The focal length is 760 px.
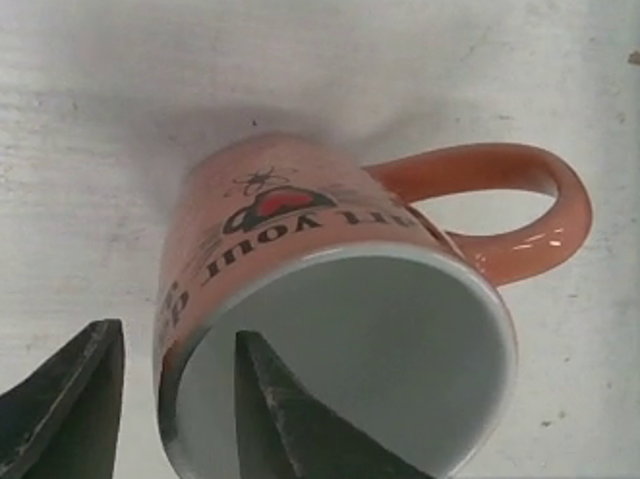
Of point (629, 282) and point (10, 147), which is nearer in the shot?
point (10, 147)

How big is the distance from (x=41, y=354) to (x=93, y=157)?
0.068 meters

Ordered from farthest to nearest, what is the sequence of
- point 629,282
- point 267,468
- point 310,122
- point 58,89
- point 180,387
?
point 629,282 > point 310,122 > point 58,89 > point 180,387 > point 267,468

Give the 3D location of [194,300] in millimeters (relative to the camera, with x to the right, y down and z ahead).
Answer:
(-22, 11, 132)

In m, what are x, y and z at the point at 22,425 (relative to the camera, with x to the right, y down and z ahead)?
(-0.036, 0.023, 0.087)

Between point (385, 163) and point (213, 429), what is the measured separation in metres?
0.088

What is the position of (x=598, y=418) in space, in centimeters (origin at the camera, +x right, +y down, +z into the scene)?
(10.0, 6.5, 29.4)

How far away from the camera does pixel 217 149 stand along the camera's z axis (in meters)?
0.207

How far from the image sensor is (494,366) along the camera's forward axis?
6.22 inches

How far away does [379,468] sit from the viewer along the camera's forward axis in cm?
8.1

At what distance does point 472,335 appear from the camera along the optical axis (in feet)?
0.515

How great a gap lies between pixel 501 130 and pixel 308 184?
0.296 ft

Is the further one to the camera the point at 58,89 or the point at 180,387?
the point at 58,89

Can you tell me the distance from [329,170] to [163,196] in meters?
0.061

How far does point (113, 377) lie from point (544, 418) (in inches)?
7.82

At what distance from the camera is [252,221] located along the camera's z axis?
144mm

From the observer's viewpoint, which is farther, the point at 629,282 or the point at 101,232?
the point at 629,282

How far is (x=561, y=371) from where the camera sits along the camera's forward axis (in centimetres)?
27.8

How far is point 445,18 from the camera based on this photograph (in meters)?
0.206

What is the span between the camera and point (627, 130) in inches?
9.31

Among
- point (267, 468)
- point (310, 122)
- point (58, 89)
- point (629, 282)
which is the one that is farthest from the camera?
point (629, 282)

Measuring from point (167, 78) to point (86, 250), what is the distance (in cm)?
5.5

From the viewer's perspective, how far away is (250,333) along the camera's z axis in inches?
5.35
